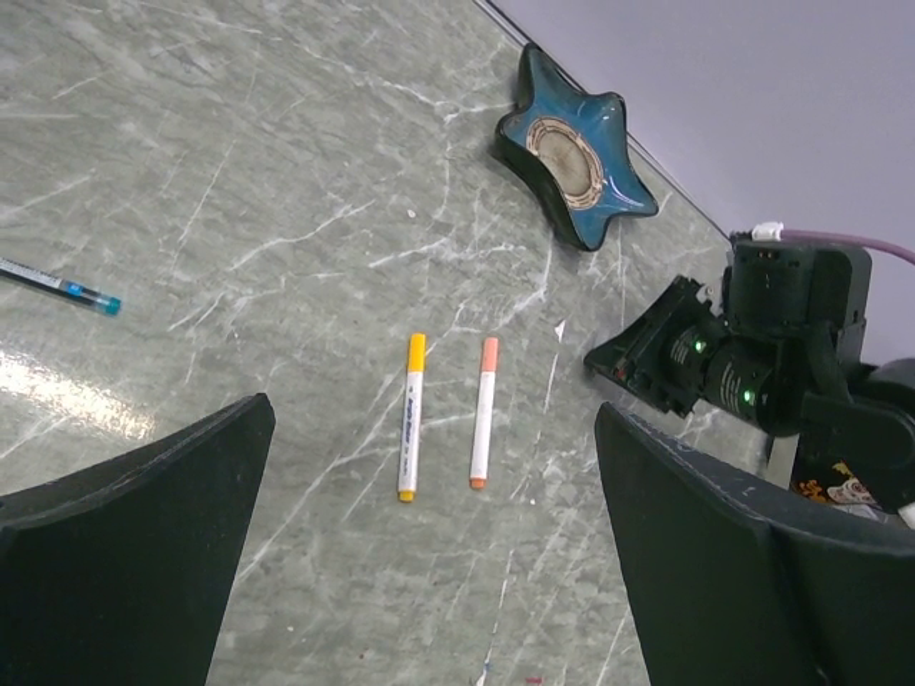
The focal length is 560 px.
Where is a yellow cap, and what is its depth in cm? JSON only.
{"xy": [418, 342], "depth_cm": 42.7}
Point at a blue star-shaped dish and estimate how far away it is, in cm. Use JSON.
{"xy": [561, 139], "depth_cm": 58.7}
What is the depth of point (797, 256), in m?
0.32
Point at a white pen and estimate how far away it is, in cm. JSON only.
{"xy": [408, 475], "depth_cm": 39.4}
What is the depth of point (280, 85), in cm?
42.1
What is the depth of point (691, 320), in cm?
43.2
